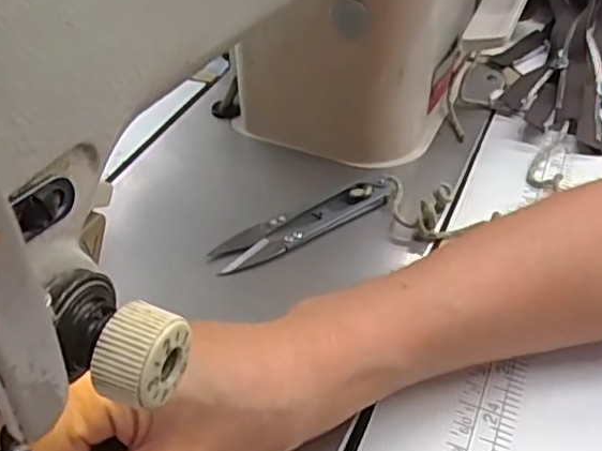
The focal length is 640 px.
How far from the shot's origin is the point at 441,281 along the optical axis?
24.3 centimetres

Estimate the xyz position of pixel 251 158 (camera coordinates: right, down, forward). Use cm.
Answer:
(-3.0, -4.0, 38.1)

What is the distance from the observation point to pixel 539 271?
24.6 cm

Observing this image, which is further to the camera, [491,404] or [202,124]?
[202,124]

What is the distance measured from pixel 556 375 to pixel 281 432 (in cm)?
13.0

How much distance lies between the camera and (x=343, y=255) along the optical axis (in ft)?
1.054

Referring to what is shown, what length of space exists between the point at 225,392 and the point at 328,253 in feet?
0.426

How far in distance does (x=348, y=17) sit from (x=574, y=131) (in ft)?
0.558

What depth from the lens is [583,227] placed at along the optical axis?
0.254 metres

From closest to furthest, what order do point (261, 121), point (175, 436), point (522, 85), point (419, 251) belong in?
point (175, 436) → point (419, 251) → point (261, 121) → point (522, 85)

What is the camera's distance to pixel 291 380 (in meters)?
0.211

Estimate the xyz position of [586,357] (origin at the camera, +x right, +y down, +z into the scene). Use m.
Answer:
(0.123, 0.057, 0.277)

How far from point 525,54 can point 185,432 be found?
37.5 centimetres

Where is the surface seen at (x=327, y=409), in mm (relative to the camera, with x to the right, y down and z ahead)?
(9, 62, 217)

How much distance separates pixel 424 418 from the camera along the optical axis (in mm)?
257

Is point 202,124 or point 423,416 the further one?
point 202,124

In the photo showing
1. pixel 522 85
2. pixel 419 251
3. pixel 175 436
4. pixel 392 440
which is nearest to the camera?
pixel 175 436

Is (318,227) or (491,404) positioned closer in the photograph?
(491,404)

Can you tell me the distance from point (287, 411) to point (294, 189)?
0.170m

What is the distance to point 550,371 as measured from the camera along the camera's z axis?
10.71 inches

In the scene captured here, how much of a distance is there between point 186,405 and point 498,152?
0.265m

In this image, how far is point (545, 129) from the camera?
39.6cm

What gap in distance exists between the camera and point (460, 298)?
23.9cm
